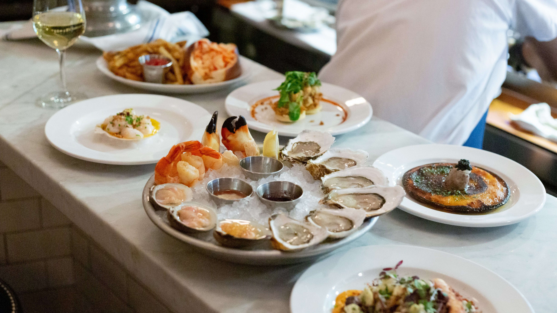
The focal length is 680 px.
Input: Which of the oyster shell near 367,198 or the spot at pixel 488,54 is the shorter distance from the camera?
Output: The oyster shell near 367,198
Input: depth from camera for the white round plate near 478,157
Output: About 1.112 metres
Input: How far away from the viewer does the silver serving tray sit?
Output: About 0.778 metres
